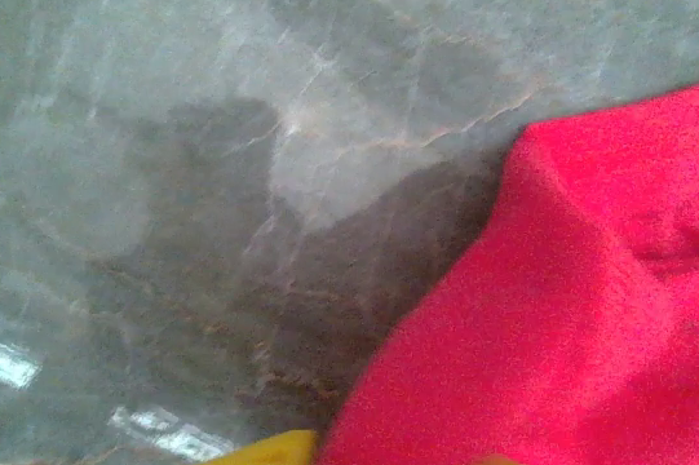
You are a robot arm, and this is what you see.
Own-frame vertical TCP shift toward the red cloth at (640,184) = Up
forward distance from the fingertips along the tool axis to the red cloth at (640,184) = 0.06 metres
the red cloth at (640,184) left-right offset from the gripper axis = Right 0.08 metres
